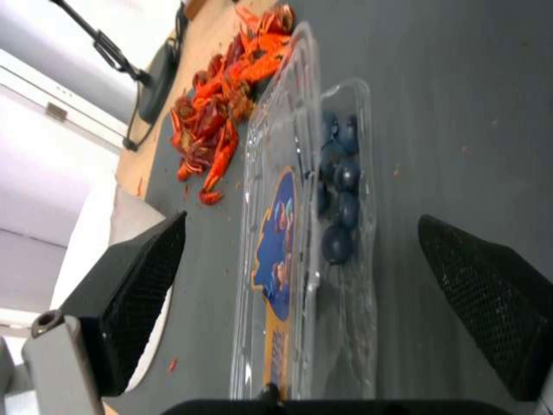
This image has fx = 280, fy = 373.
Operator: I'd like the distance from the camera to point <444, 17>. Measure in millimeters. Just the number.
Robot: 183
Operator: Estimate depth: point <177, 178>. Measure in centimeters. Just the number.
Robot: 43.2
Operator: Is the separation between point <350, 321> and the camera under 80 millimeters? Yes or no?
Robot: no
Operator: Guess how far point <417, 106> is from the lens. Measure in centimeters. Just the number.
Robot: 18.1
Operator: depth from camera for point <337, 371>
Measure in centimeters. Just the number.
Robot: 17.4
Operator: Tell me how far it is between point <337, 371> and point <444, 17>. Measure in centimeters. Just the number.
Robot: 18.7
